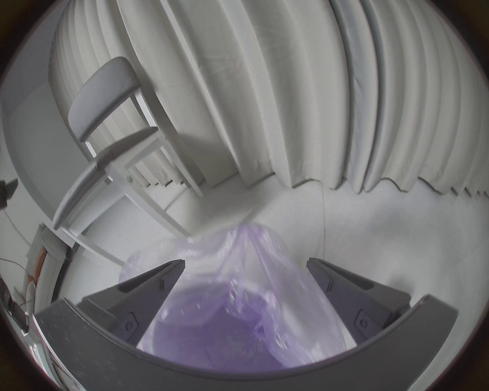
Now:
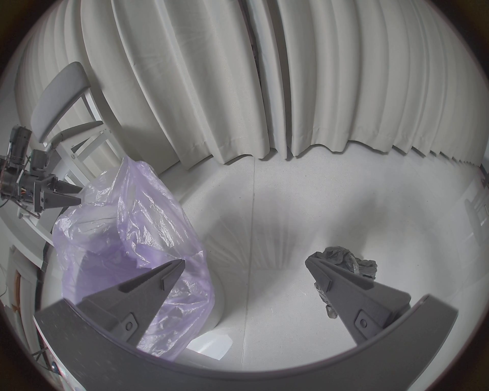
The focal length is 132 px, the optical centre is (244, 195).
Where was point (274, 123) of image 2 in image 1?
[355, 154]
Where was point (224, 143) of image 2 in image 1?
[296, 168]
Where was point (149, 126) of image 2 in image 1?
[209, 137]
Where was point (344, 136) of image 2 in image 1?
[416, 176]
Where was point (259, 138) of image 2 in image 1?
[336, 168]
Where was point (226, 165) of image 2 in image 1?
[293, 188]
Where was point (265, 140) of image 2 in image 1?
[341, 170]
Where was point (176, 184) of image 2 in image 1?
[236, 202]
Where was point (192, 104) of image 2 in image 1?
[262, 118]
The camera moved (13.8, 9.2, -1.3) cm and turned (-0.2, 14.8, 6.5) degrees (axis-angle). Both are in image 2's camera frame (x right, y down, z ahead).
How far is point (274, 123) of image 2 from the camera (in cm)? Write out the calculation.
Same point in image 1: (355, 154)
Lens distortion: too large to triangulate
Depth by eye ≈ 43.3 cm
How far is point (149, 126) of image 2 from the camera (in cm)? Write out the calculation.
Same point in image 1: (209, 137)
Lens distortion: too large to triangulate
Depth by eye ≈ 51.5 cm
